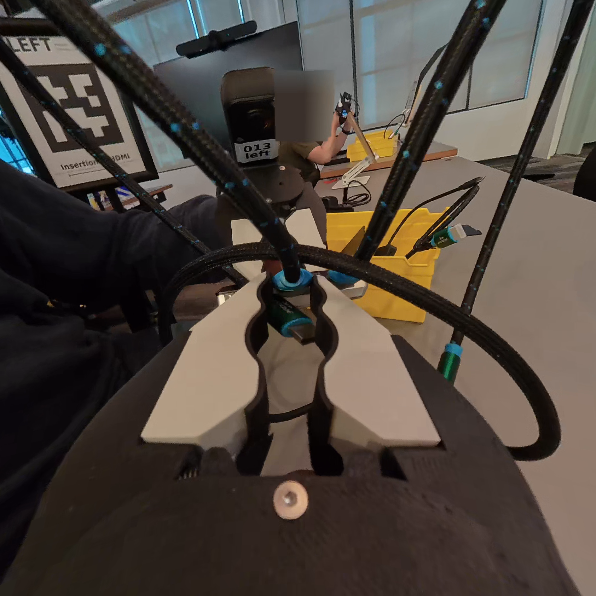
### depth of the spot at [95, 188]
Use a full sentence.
The z-distance from the camera to the spot at [95, 188] is 27.0 inches.

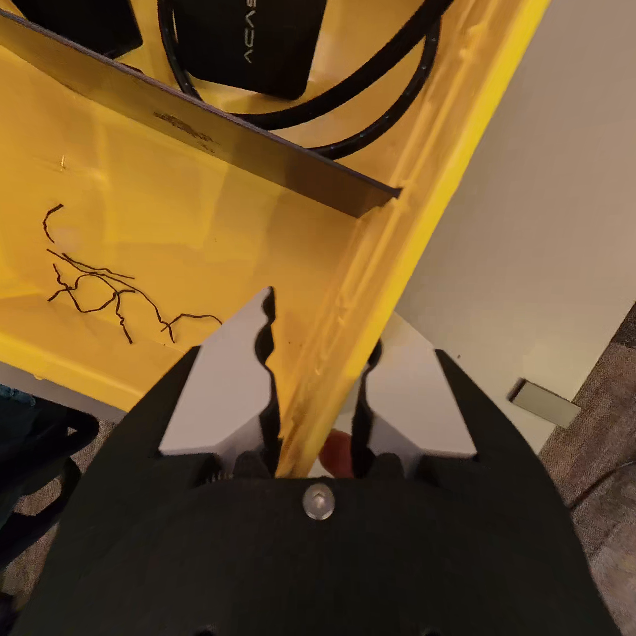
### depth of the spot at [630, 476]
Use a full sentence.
The z-distance from the camera to the spot at [630, 476] is 38.0 inches.

